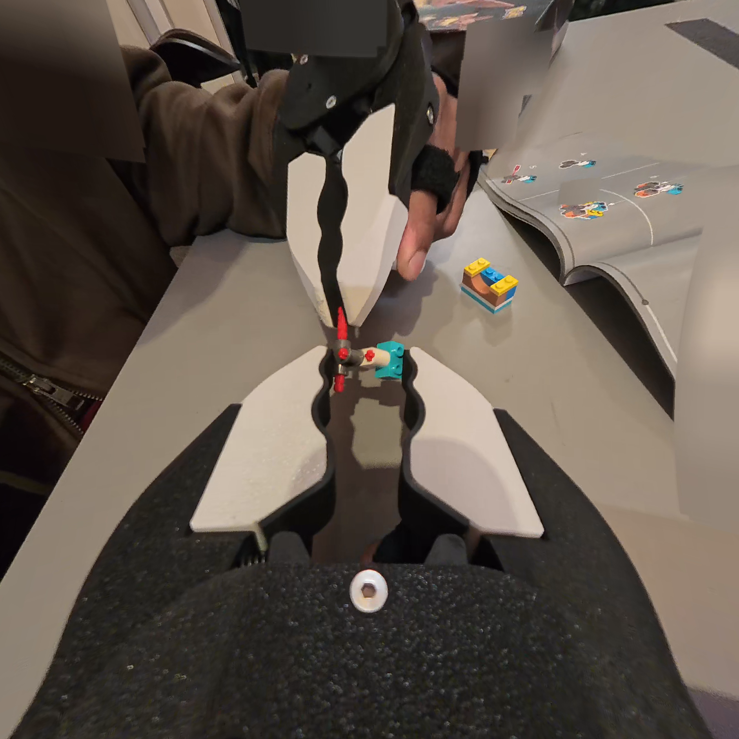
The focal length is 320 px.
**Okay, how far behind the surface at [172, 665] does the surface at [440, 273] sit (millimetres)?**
201

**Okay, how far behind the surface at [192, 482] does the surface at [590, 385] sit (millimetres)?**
107

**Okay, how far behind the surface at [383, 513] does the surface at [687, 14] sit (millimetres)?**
280

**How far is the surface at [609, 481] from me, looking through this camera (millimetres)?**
150

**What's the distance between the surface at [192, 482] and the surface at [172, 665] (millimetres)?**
34

